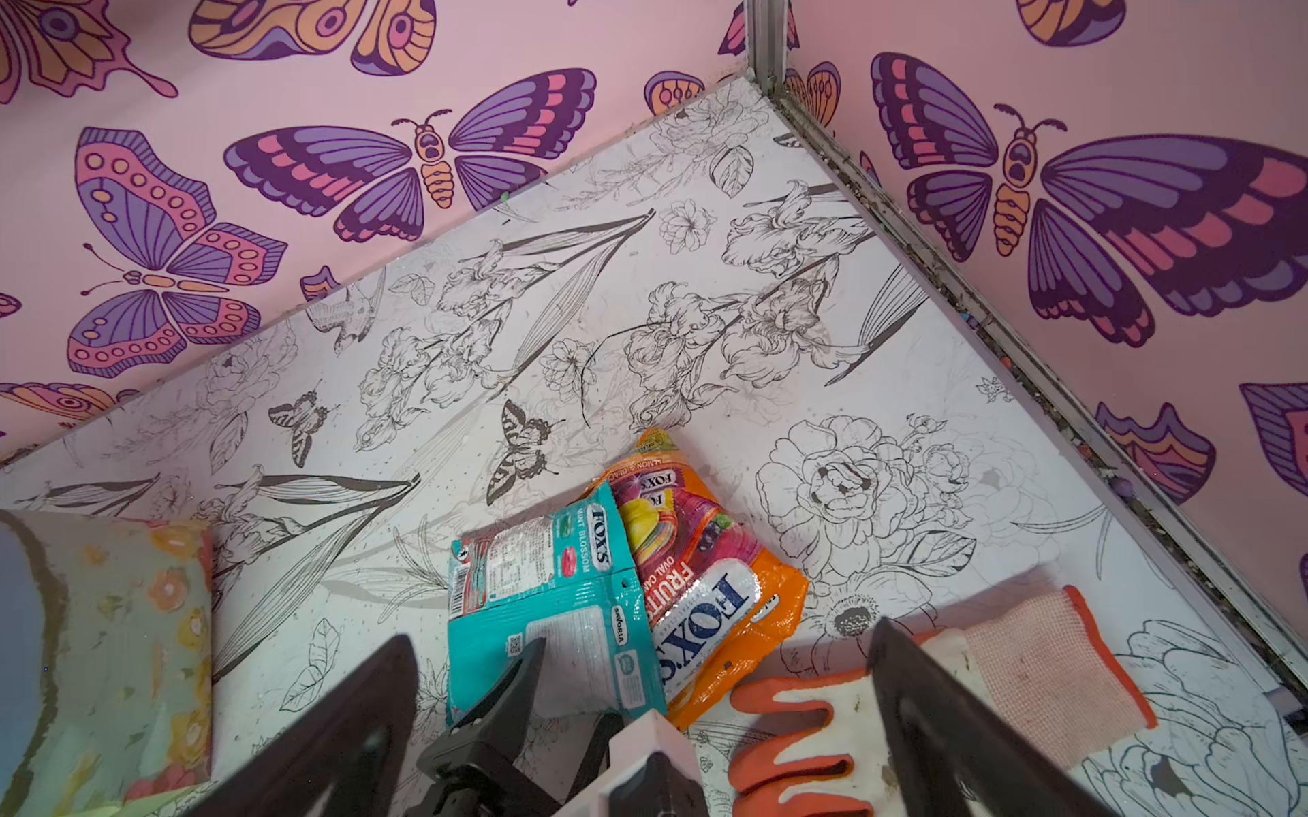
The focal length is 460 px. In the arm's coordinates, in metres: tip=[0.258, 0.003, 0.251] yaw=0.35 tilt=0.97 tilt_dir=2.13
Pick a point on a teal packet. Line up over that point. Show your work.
Teal packet: pixel (542, 577)
Where the gripper would land: (739, 651)
Offset right in the picture ≈ -0.126 m
Offset up in the picture ≈ 0.043 m
Picture right, in the arm's axes = (cos(yaw), sin(yaw)) = (cos(0.35), sin(0.35)) = (0.939, 0.343)
Picture up, in the arm's axes = (-sin(yaw), cos(yaw)) = (-0.343, 0.939)
Move = offset right × picture right + offset up × picture up = -0.126 × (0.939, 0.343) + 0.043 × (-0.343, 0.939) = (-0.133, -0.003) m
New position = tip + move = (0.258, 0.003) + (-0.133, -0.003) = (0.125, 0.000) m
Length of the move = √((-0.133)² + (-0.003)²) = 0.133 m
Lined up before moving (within 0.02 m)? 0.133 ≥ 0.02, so no
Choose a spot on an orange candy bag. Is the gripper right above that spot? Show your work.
Orange candy bag: pixel (724, 597)
Where the gripper would land: (739, 651)
Offset right in the picture ≈ -0.005 m
Offset up in the picture ≈ 0.028 m
Picture right, in the arm's axes = (cos(yaw), sin(yaw)) = (cos(0.35), sin(0.35)) = (0.939, 0.343)
Picture up, in the arm's axes = (-sin(yaw), cos(yaw)) = (-0.343, 0.939)
Move = offset right × picture right + offset up × picture up = -0.005 × (0.939, 0.343) + 0.028 × (-0.343, 0.939) = (-0.014, 0.025) m
New position = tip + move = (0.258, 0.003) + (-0.014, 0.025) = (0.244, 0.028) m
Length of the move = √((-0.014)² + 0.025²) = 0.029 m
Lined up (within 0.02 m)? 0.029 ≥ 0.02, so no
